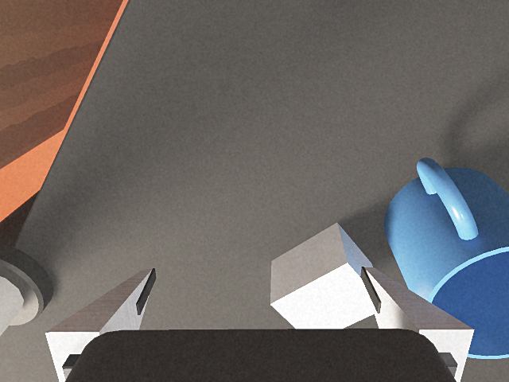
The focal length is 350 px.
Operator: how far the block from gripper fingers
Robot: 9.8 centimetres.
Operator: Lining up with the spot at pixel [351, 53] — what's the left/right and up/down move for the gripper?
Robot: Right: 6.0 centimetres, up: 10.1 centimetres.
Operator: For alignment with the mug, would you move the gripper left or right?
Robot: Right.
Operator: Checking alignment with the spot at pixel [53, 192]: does the arm go left or right?
Robot: Left.
Operator: To center the spot at pixel [233, 66] on the gripper's axis, what sideways and vertical motion is required?
Robot: Left: 1.6 centimetres, up: 9.3 centimetres.
